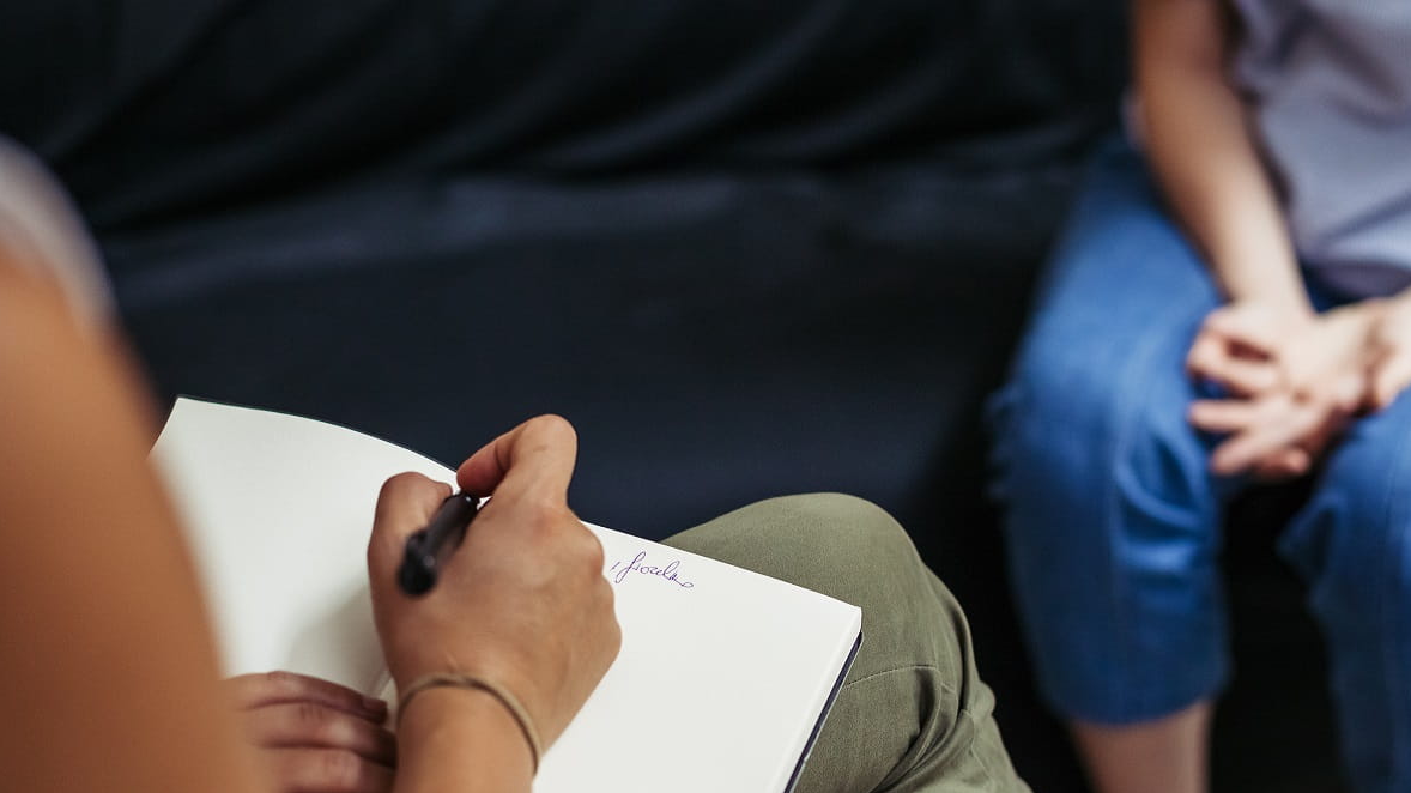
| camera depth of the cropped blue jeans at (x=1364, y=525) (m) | 1.27 |
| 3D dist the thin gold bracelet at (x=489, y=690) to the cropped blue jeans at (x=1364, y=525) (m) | 0.61 |
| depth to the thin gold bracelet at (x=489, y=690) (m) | 0.86 |
